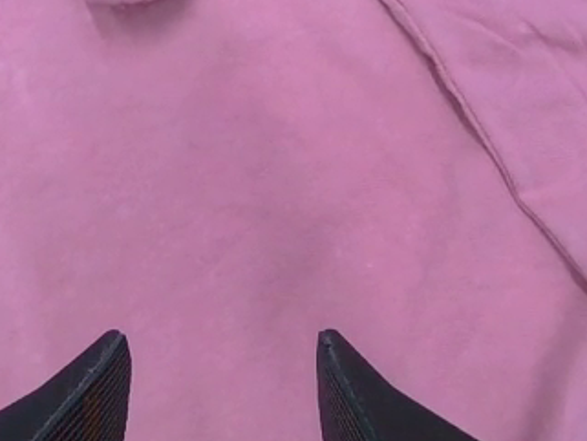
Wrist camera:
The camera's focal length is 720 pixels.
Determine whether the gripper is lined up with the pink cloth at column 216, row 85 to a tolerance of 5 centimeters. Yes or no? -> Yes.
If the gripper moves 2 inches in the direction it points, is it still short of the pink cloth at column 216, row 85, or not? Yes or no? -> Yes.
